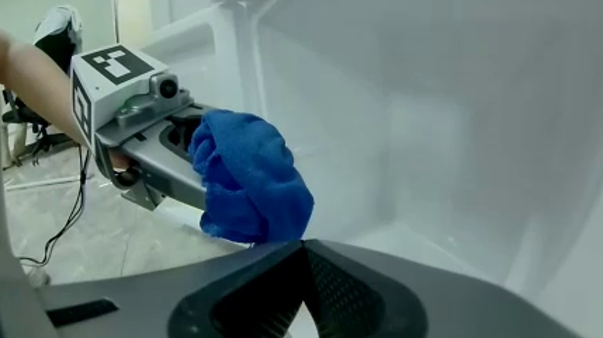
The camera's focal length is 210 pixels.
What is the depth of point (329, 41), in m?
0.221
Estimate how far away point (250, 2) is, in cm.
19.5
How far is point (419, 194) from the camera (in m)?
0.258
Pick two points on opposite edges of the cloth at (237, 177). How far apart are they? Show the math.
Physical size ~ 6.3 cm
Opposite edges: (202, 183), (295, 169)
Size in the image = sqrt((295 - 202)**2 + (183 - 169)**2) = 94 px
